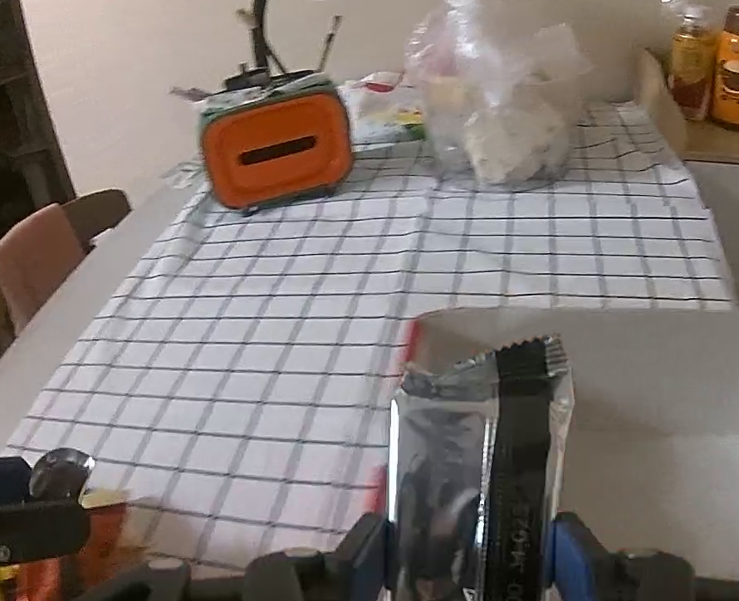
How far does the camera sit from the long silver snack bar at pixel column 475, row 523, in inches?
approximately 4.8 inches
